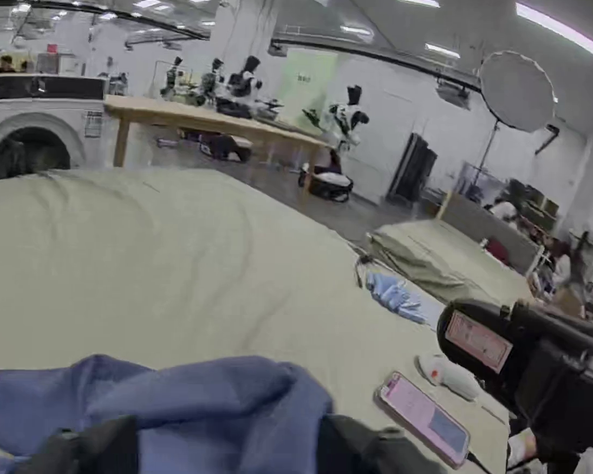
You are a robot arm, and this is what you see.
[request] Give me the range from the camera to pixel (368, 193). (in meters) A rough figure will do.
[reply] 5.0 m
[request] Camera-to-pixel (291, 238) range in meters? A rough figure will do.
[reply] 0.7 m
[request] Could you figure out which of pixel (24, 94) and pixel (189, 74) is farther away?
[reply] pixel (189, 74)
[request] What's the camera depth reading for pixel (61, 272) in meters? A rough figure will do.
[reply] 0.3 m
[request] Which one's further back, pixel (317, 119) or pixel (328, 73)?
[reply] pixel (328, 73)
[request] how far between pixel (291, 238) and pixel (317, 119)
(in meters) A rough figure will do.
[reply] 3.6 m
